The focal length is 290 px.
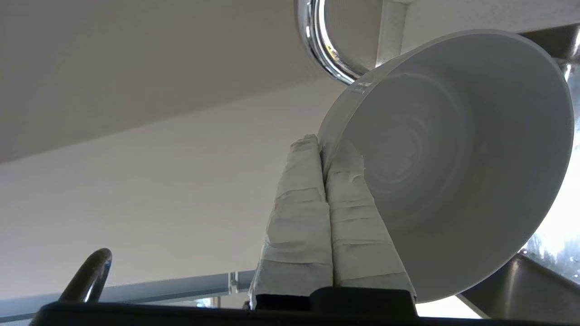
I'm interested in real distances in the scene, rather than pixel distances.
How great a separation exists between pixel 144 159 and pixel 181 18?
0.262 metres

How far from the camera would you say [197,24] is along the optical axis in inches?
19.27

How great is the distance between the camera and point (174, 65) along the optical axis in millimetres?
503

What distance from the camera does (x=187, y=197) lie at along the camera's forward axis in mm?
574

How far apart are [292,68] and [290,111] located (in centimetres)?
8.1

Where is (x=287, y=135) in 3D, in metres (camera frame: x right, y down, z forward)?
(-0.006, -0.059, 0.588)

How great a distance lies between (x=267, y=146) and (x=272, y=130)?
3.4 centimetres

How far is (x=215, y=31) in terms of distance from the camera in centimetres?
49.9

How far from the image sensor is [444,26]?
44.5 cm

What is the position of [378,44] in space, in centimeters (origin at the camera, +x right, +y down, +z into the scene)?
(17.7, -24.3, 58.5)

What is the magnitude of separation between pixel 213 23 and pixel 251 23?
0.216ft

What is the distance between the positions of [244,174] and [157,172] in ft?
0.542

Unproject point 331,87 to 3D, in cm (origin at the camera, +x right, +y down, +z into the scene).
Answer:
(8.2, -15.5, 58.7)

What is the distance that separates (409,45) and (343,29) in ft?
0.421

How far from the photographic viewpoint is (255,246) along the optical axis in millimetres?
638

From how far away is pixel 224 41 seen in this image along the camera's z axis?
1.664 feet

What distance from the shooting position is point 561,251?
0.500m

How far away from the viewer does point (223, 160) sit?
56.3cm
